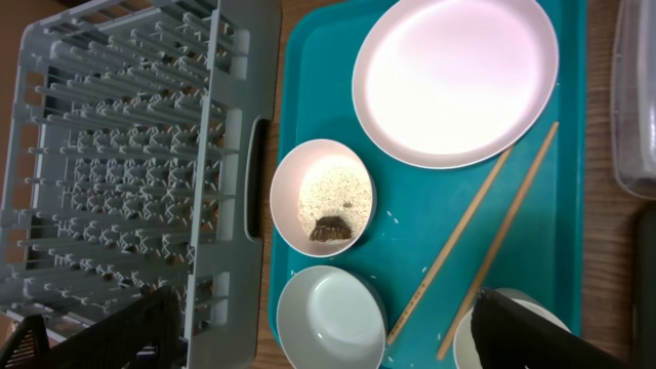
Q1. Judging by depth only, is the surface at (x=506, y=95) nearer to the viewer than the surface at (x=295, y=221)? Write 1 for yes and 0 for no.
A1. 1

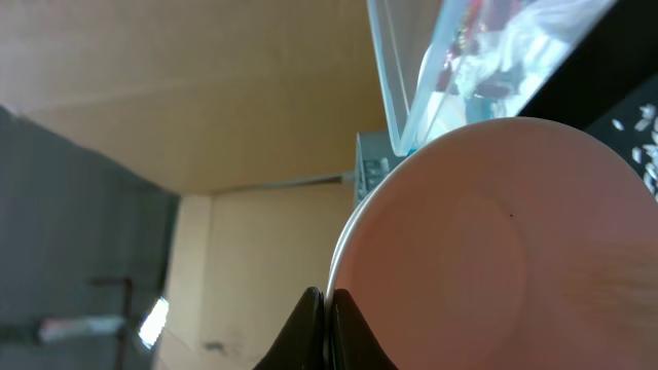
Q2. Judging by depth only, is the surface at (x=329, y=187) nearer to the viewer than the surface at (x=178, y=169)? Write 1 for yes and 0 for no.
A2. 0

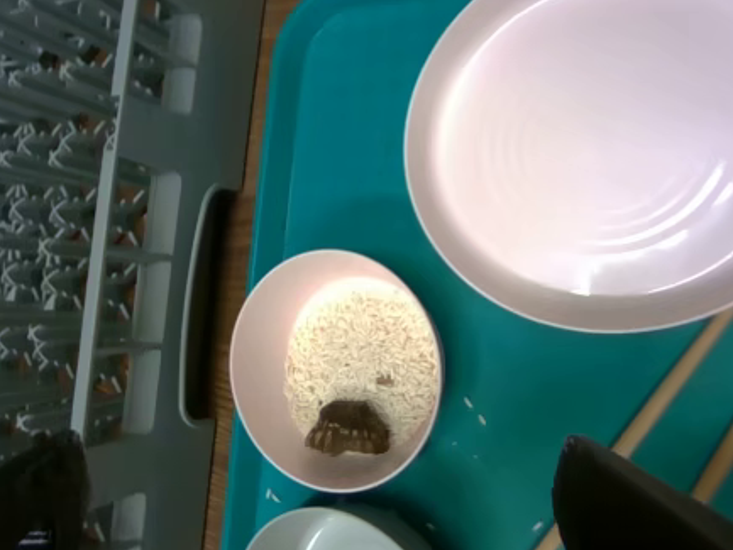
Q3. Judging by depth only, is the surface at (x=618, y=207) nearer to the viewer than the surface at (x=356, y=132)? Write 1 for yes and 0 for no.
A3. 1

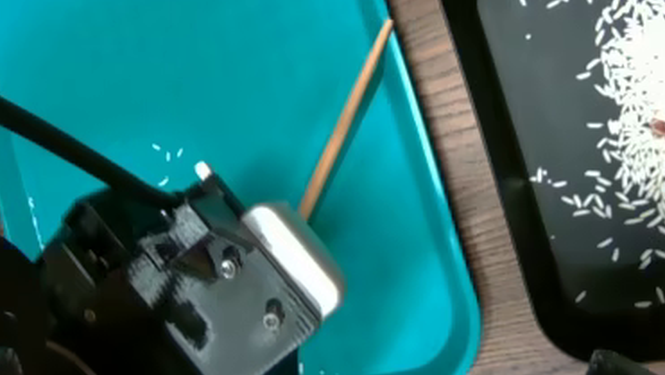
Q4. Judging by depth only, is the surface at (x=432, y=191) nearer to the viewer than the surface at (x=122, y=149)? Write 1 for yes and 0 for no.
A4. 1

